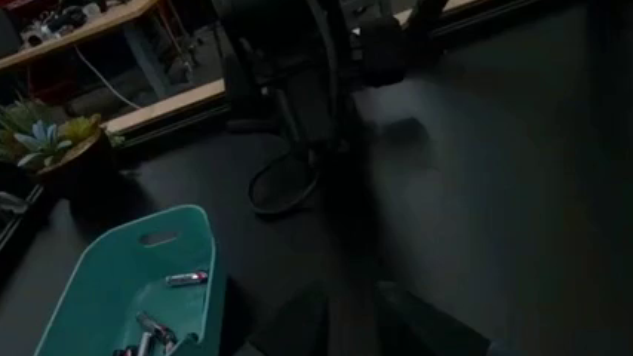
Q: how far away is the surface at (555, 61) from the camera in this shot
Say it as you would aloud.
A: forty-eight centimetres
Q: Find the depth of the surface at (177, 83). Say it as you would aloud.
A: three hundred nineteen centimetres
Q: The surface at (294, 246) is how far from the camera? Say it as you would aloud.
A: thirty-eight centimetres
